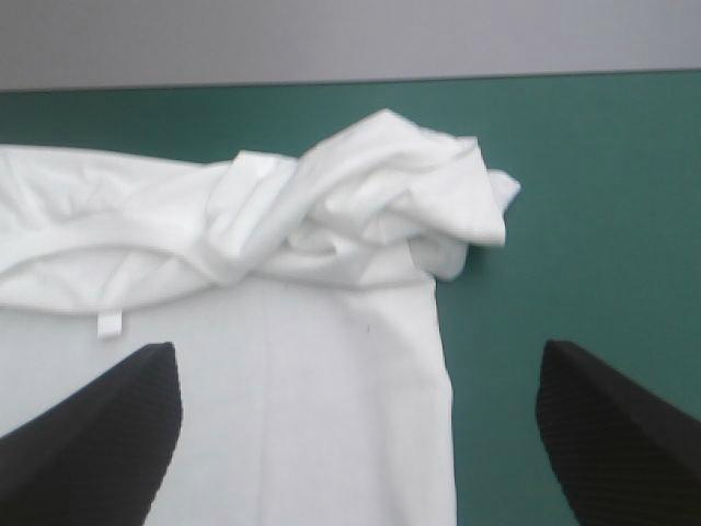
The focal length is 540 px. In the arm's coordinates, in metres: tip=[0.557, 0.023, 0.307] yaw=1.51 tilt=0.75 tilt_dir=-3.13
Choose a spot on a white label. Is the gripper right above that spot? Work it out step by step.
White label: pixel (108, 326)
Where the gripper would land: (372, 430)
Error right in the picture ≈ -0.175 m
Error up in the picture ≈ 0.062 m
Picture right, in the arm's axes = (cos(yaw), sin(yaw)) = (cos(1.51), sin(1.51)) = (0.061, 0.998)
Picture up, in the arm's axes = (-sin(yaw), cos(yaw)) = (-0.998, 0.061)
Move = error right × picture right + error up × picture up = -0.175 × (0.061, 0.998) + 0.062 × (-0.998, 0.061) = (-0.073, -0.171) m
Target = tip + move = (0.557, 0.023) + (-0.073, -0.171) = (0.484, -0.148) m
Distance to move = √((-0.073)² + (-0.171)²) = 0.186 m
Lined up (within 0.02 m)? 0.186 ≥ 0.02, so no
